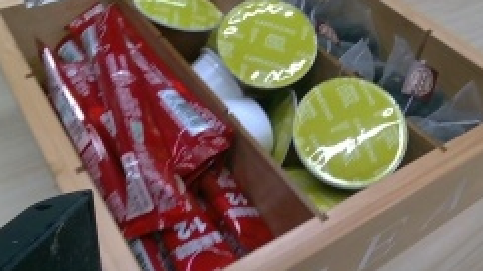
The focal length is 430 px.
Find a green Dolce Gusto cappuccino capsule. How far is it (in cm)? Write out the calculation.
Position in the image: (352, 134)
Endpoints: (294, 133), (406, 133)
Apparent size = 406 − 294 = 112 px
Physical size ≈ 5.2 cm
Depth = focal length × physical size ÷ apparent size = 430 × 5.2 ÷ 112 = 20.0 cm
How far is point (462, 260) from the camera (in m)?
0.243
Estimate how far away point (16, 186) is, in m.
0.257
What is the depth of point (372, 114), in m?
0.201
